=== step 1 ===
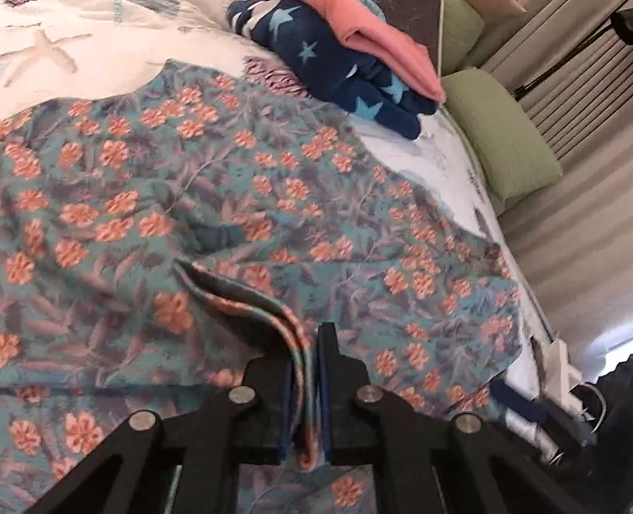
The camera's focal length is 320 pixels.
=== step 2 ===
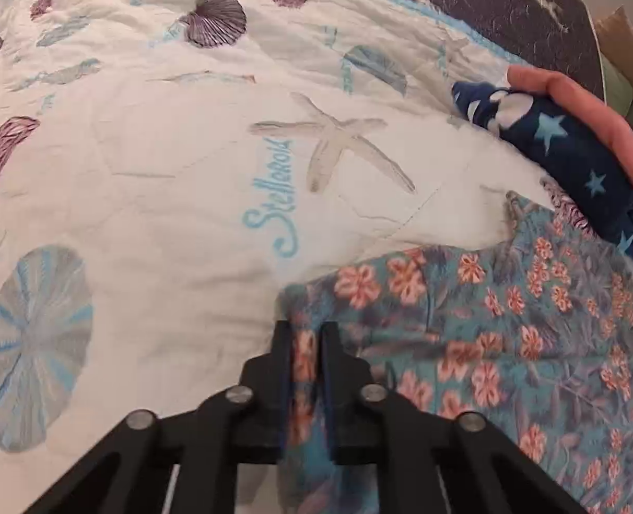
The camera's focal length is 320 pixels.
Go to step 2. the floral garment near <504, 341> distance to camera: 131 mm
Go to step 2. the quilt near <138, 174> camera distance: 159 mm
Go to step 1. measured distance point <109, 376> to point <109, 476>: 82 mm
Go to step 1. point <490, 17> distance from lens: 919 mm
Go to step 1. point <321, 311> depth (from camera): 192 mm
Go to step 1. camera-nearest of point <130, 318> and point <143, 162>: point <130, 318>
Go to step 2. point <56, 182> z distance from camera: 157 mm
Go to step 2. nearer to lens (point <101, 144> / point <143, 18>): point <101, 144>
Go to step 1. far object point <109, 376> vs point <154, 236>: point <154, 236>
